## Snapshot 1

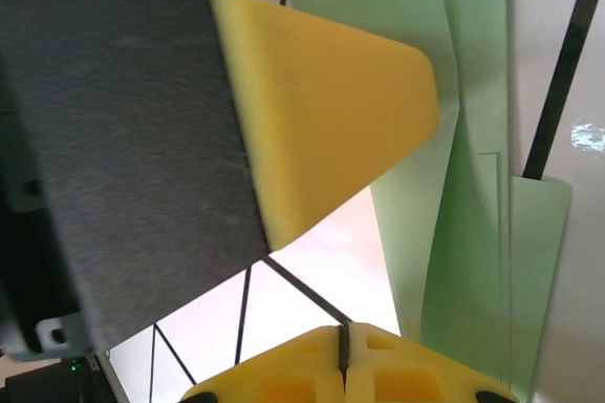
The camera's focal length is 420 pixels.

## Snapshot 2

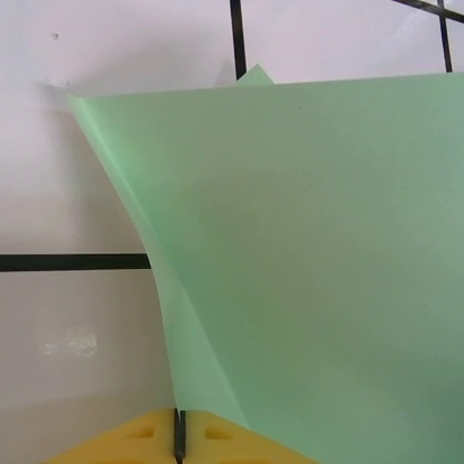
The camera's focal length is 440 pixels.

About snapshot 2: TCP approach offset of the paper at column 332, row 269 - 5.7 cm
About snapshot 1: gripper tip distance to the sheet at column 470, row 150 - 5.4 cm
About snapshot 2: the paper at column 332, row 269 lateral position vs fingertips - 4.8 cm right
